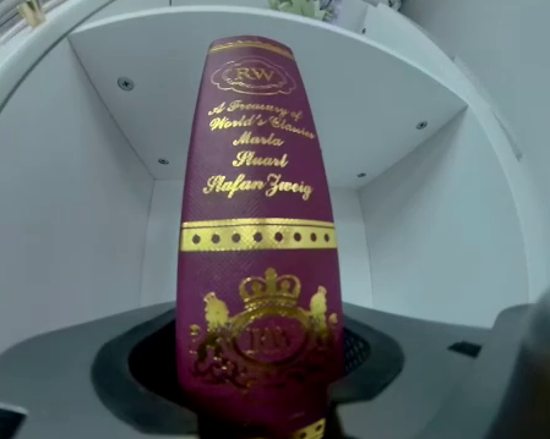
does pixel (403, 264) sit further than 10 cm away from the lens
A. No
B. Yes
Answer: B. Yes
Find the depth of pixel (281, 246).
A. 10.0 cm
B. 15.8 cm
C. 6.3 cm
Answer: C. 6.3 cm
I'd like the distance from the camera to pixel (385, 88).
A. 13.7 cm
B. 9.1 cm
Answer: A. 13.7 cm
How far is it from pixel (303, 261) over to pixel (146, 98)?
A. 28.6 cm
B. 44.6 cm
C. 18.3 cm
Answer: C. 18.3 cm
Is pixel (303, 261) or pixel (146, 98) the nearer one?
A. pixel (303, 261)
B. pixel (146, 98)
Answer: A. pixel (303, 261)
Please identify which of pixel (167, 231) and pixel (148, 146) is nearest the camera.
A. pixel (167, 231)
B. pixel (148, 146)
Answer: B. pixel (148, 146)
